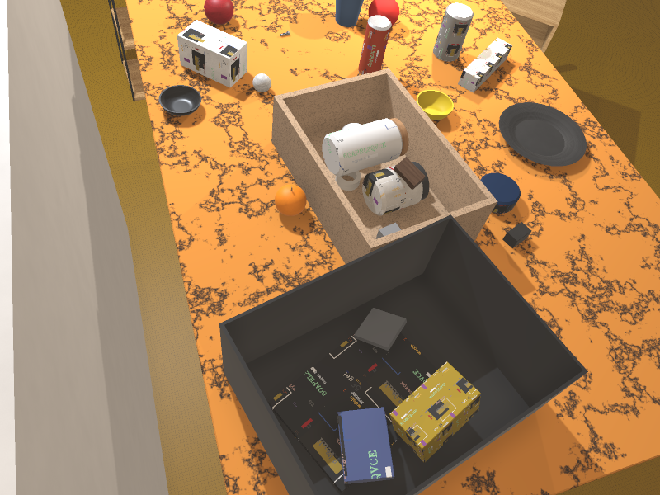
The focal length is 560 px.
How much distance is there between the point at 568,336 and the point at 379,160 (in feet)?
1.522

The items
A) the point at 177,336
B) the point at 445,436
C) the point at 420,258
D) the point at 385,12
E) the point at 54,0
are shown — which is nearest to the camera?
the point at 445,436

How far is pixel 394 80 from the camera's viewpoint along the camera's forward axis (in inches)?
44.49

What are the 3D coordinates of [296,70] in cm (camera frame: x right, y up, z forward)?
(-7.8, 41.3, 129.6)

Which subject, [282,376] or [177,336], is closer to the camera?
[282,376]

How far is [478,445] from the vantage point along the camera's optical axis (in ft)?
2.218

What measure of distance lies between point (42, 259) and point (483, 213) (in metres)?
0.702

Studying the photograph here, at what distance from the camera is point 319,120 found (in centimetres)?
115.6

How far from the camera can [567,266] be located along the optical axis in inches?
41.94

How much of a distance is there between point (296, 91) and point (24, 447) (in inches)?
31.48

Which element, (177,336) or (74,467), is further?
(177,336)

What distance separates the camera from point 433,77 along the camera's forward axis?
1.344 meters

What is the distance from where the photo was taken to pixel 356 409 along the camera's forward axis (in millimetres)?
844

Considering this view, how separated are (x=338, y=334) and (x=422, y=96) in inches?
24.82

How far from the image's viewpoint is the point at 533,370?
846 mm

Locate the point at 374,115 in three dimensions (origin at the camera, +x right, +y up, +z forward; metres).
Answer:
(0.100, 0.292, 1.232)

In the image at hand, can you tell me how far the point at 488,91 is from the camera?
134.0cm
